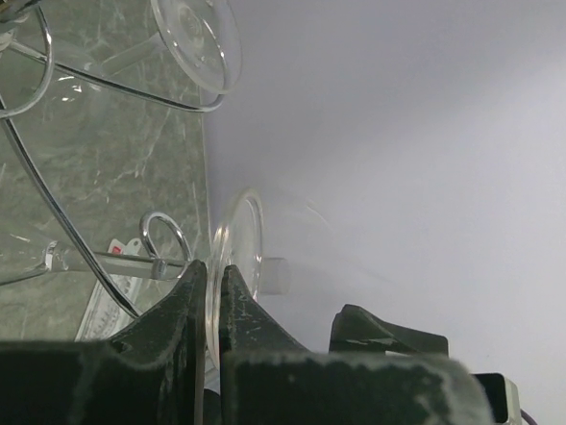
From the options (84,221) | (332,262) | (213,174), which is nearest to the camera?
(84,221)

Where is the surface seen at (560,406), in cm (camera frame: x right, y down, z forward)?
(42.8, 30.2, 68.7)

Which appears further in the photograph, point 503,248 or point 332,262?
point 332,262

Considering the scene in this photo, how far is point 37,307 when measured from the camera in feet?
1.477

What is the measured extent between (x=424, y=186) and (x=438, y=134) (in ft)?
0.283

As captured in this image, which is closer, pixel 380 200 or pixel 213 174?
pixel 380 200

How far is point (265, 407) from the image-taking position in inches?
1.22

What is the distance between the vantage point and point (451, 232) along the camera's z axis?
27.87 inches

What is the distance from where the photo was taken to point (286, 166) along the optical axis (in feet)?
2.646

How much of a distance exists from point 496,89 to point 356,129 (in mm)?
215

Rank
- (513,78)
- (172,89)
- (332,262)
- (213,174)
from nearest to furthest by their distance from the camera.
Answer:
(513,78)
(172,89)
(332,262)
(213,174)

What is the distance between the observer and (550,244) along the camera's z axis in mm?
665

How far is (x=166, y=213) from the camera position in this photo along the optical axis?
0.687m

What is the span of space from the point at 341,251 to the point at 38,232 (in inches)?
19.90

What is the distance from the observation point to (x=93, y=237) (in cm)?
53.4

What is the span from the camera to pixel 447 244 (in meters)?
0.711

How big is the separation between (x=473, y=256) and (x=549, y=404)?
10.14 inches

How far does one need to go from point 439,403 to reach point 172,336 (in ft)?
0.192

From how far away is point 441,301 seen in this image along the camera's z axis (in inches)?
28.34

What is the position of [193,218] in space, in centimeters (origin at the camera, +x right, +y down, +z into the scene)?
(-16.7, 1.2, 75.9)

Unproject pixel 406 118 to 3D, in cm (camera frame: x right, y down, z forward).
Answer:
(20.3, -15.7, 72.5)

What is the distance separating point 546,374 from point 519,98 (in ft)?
1.406

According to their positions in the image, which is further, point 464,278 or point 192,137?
point 192,137
